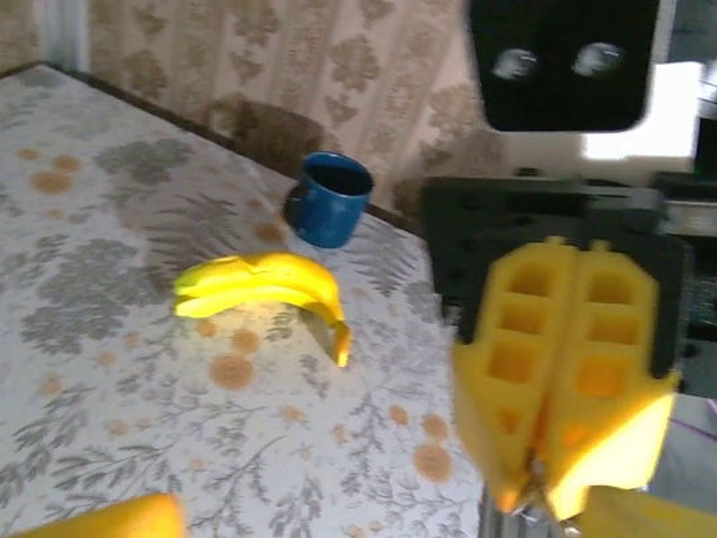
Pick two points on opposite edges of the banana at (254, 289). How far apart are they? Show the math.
Physical size ≈ 15.2 cm
Opposite edges: (188, 269), (343, 318)
Size in pixels = √((343 - 188)² + (318 - 269)²) = 163 px
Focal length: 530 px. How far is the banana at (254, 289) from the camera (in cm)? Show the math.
Depth = focal length × physical size / size in pixels = 530 × 15.2 / 163 = 49.4 cm
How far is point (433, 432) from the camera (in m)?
0.510
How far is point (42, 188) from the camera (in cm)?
55.4
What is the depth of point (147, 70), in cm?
74.9
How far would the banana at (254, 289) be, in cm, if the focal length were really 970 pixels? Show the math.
Depth = focal length × physical size / size in pixels = 970 × 15.2 / 163 = 90.5 cm
